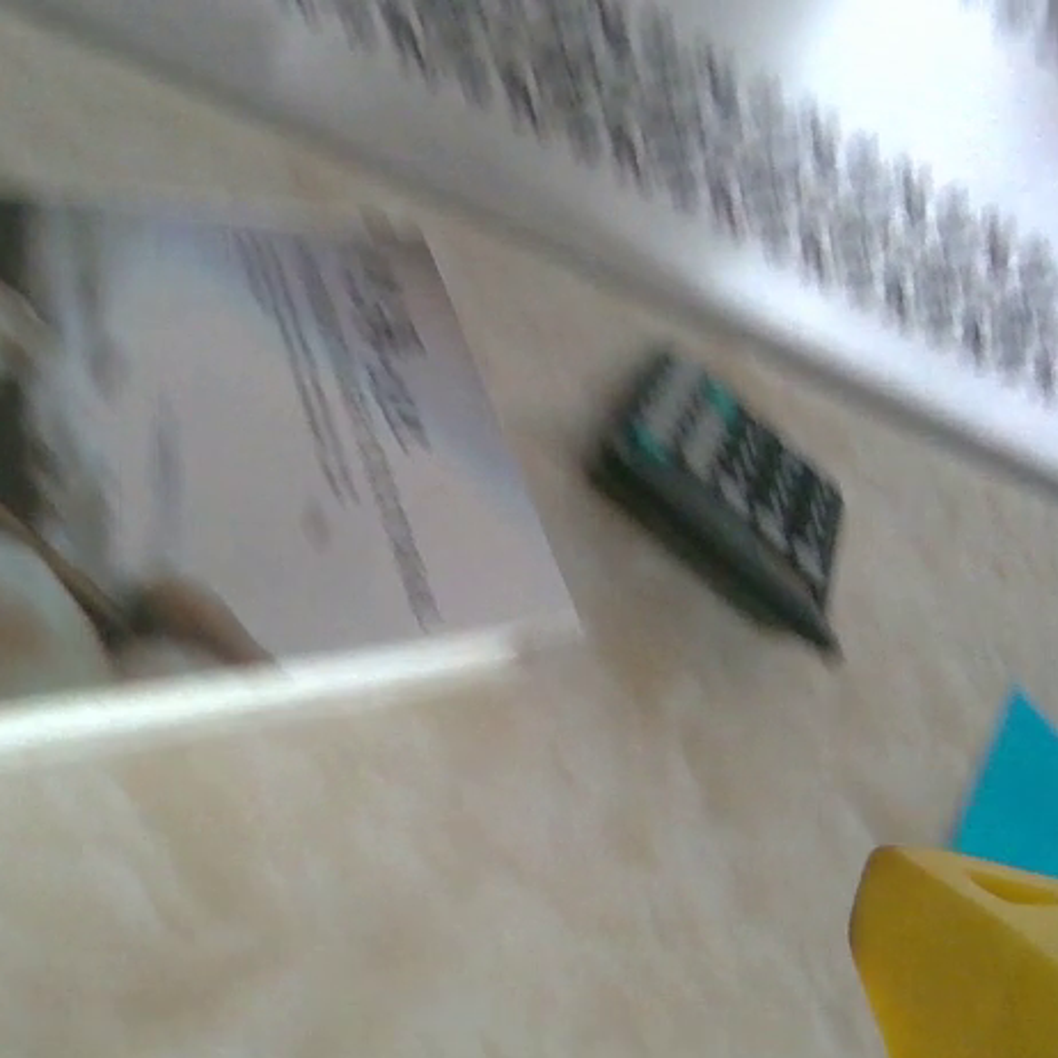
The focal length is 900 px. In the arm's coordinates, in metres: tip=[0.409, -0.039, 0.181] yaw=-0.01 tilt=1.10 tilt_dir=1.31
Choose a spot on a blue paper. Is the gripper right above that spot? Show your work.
Blue paper: at (1040, 814)
Going straight down, the gripper lands at: (98, 1032)
Offset right in the picture ≈ 0.403 m
Offset up in the picture ≈ 0.108 m
Picture right, in the arm's axes = (cos(yaw), sin(yaw)) = (cos(-0.01), sin(-0.01)) = (1.000, -0.010)
Picture up, in the arm's axes = (-sin(yaw), cos(yaw)) = (0.010, 1.000)
Move = offset right · picture right + offset up · picture up = 0.403 · (1.000, -0.010) + 0.108 · (0.010, 1.000) = (0.404, 0.104) m
New position = tip + move = (0.409, -0.039) + (0.404, 0.104) = (0.813, 0.065) m
Length of the move = √(0.404² + 0.104²) = 0.417 m
Lined up (within 0.02 m)? 0.417 ≥ 0.02, so no
